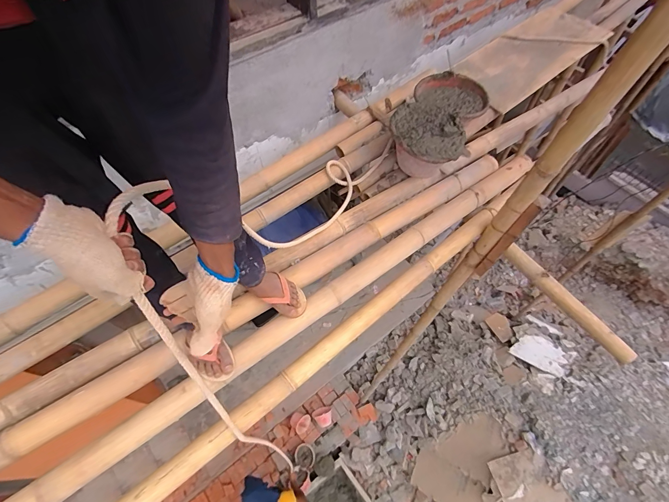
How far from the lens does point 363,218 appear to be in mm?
1142

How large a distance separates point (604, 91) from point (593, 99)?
1.39 inches

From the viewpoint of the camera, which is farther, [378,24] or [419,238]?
[378,24]

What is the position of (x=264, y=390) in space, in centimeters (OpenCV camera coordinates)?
(-18.0, 36.0, 87.7)

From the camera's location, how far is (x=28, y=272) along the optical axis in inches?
44.14

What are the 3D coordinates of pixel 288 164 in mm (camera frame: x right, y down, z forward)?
(-172, -324, 1267)

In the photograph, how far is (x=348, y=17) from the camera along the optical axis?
1.199 metres

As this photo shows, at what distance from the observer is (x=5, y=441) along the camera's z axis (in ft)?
2.498

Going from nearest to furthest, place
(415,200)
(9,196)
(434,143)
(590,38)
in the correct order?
(9,196) < (434,143) < (415,200) < (590,38)

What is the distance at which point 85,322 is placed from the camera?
94.4 cm

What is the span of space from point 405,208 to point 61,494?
1163 millimetres

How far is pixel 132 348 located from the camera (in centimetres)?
89.1

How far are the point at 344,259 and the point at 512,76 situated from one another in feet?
3.459

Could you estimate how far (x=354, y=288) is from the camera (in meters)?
1.009

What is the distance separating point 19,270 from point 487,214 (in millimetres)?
1565

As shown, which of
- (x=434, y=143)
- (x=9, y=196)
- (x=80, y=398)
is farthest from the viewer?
(x=434, y=143)

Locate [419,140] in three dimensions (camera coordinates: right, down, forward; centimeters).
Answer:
(26.8, -34.6, 106.7)

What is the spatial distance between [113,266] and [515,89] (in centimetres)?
155.6

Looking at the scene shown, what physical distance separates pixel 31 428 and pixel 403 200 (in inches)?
46.53

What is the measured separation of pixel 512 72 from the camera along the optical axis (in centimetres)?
138.7

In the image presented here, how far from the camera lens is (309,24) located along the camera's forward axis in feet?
3.703

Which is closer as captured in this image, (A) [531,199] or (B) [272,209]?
(A) [531,199]

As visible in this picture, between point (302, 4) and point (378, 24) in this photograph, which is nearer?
point (302, 4)
